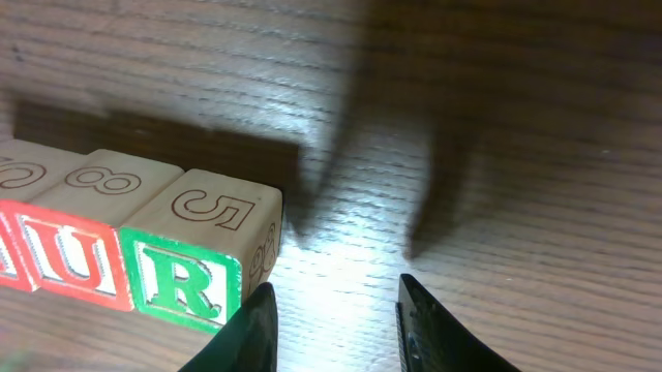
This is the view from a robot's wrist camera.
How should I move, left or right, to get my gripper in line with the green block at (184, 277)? Looks like left.
